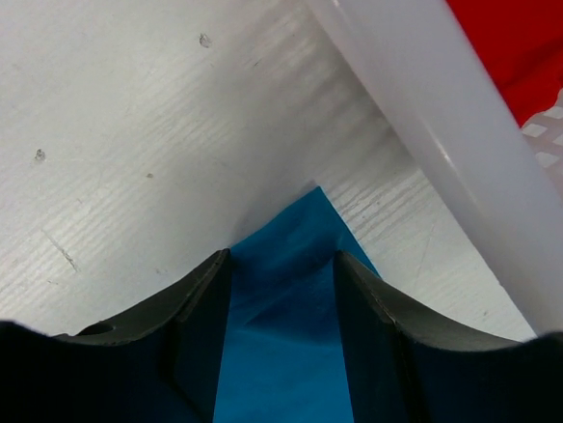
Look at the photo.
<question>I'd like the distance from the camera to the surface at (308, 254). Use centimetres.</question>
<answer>15.9</answer>
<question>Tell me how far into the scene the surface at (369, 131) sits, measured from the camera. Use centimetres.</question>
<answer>15.3</answer>
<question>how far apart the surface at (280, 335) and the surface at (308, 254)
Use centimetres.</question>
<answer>4.0</answer>
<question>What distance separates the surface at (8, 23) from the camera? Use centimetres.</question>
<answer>13.3</answer>
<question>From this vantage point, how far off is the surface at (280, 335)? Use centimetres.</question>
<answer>16.9</answer>
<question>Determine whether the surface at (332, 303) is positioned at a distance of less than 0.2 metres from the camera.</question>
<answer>yes</answer>
